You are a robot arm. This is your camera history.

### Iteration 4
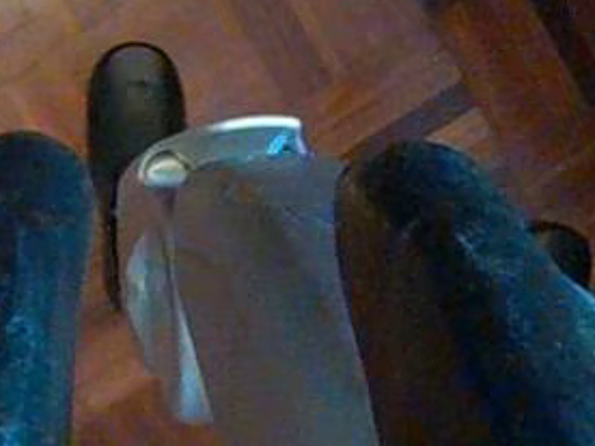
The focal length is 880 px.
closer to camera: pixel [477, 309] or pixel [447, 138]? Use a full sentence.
When pixel [477, 309] and pixel [447, 138] are compared by distance to the camera, the closer is pixel [477, 309].
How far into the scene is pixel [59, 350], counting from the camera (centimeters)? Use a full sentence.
In camera coordinates, pixel [59, 350] has a depth of 6.8 centimeters.
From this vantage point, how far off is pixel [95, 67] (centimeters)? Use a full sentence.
The camera sees pixel [95, 67] at a depth of 61.3 centimeters.

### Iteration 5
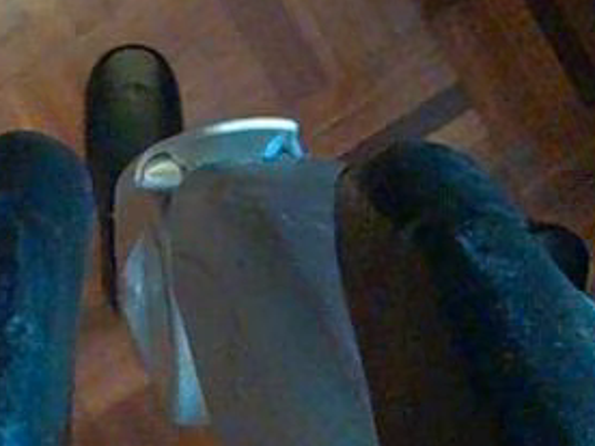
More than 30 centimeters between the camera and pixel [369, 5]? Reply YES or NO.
YES.
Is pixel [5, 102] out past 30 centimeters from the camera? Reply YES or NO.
YES.
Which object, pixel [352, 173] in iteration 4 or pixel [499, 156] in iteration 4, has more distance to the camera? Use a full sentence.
Looking at pixel [352, 173] in iteration 4 and pixel [499, 156] in iteration 4, the one further back is pixel [499, 156] in iteration 4.
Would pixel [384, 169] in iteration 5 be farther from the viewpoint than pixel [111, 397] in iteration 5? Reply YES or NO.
NO.
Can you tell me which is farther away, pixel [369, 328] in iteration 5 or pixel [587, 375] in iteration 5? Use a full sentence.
Of pixel [369, 328] in iteration 5 and pixel [587, 375] in iteration 5, the more distant from the viewpoint is pixel [369, 328] in iteration 5.
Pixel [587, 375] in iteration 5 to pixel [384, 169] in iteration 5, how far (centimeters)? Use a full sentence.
The estimated distance from pixel [384, 169] in iteration 5 to pixel [587, 375] in iteration 5 is 3.6 centimeters.
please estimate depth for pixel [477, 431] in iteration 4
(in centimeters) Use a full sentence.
Pixel [477, 431] in iteration 4 appears at a camera distance of 7.0 centimeters.
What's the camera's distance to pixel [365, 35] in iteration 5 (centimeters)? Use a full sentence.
The depth of pixel [365, 35] in iteration 5 is 66.0 centimeters.
